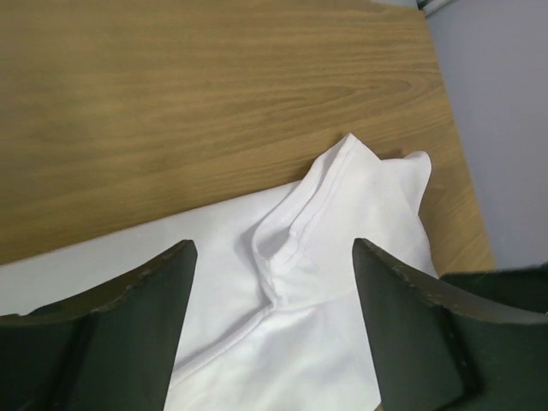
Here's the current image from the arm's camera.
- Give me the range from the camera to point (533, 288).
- approximately 26.6cm
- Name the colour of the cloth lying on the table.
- White
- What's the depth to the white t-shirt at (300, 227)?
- approximately 24.9cm
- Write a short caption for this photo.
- Gripper above crumpled fabric on a table
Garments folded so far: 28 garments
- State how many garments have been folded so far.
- 28 garments
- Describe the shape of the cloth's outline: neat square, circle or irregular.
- Irregular
